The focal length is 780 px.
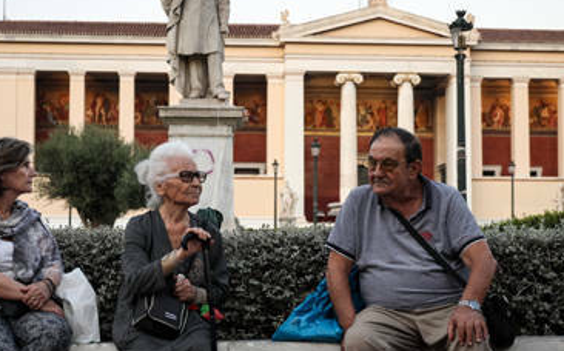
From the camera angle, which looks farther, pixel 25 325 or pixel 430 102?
pixel 430 102

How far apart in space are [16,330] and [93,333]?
363mm

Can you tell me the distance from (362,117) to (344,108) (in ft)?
11.4

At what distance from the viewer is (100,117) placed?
1663 inches

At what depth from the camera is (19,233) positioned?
150 inches

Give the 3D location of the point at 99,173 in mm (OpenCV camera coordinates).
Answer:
(-6569, -75, 28135)

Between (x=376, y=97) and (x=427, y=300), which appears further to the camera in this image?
(x=376, y=97)

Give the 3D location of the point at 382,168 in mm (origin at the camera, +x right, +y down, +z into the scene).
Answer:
(466, -31, 3632)

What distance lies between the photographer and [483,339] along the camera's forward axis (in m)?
3.31

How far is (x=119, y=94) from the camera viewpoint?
42.2 meters

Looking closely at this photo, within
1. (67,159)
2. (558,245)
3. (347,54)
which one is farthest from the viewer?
(347,54)

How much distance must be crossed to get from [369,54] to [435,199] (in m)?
37.9

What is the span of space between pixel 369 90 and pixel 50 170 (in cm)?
2063

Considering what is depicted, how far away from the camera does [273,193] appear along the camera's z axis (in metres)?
39.8

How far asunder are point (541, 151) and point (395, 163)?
140 ft

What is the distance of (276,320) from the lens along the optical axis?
167 inches

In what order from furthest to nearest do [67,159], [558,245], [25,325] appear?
[67,159], [558,245], [25,325]

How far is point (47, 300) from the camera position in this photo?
3.68 m

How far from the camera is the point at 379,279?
145 inches

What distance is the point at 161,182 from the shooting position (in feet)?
12.2

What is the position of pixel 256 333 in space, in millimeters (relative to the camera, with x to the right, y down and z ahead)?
(-138, 857, 4207)

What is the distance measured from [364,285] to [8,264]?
170cm

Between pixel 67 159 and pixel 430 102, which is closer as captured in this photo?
pixel 67 159
